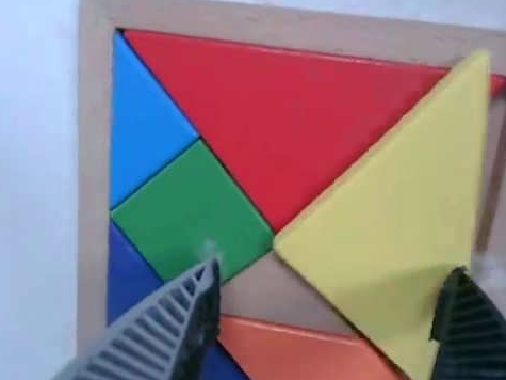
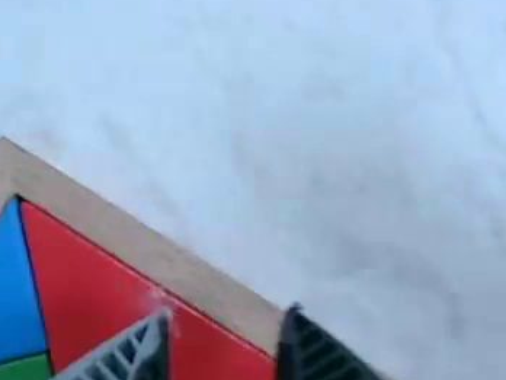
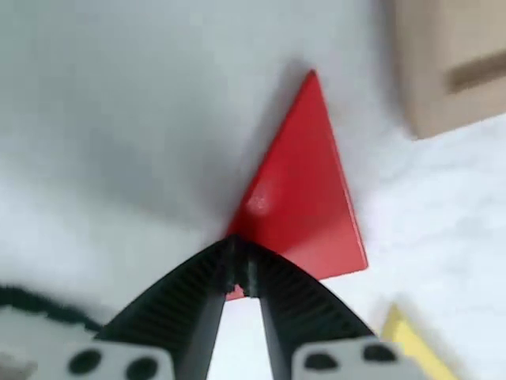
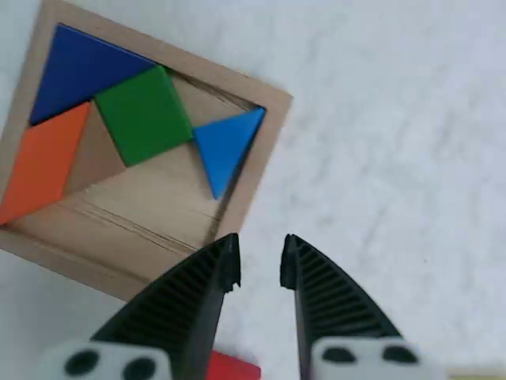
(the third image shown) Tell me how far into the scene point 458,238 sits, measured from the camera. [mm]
The camera is separated from point 458,238 by 114 mm.

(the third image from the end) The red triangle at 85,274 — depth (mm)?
Looking through the camera, the red triangle at 85,274 is about 143 mm away.

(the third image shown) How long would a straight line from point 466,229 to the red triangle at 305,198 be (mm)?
Going straight from point 466,229 to the red triangle at 305,198 covers 51 mm.

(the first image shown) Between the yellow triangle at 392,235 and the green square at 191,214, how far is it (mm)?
As the crow flies, the green square at 191,214 to the yellow triangle at 392,235 is 54 mm.

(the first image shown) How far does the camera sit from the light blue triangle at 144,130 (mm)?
Seen from the camera, the light blue triangle at 144,130 lies at a depth of 130 mm.

